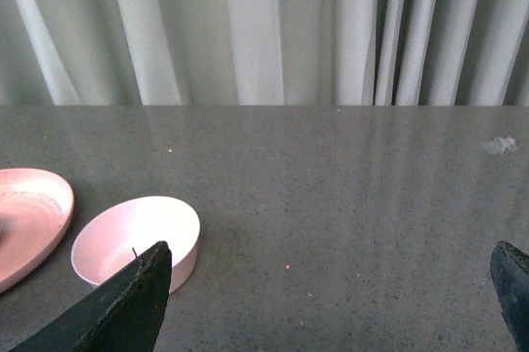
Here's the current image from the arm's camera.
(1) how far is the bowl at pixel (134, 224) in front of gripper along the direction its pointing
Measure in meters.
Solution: 0.255 m or so.
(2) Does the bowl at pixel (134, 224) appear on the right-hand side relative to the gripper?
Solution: Nope.
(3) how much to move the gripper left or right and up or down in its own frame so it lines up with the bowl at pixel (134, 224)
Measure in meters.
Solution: It's 0.189 m to the left and 0.196 m down.
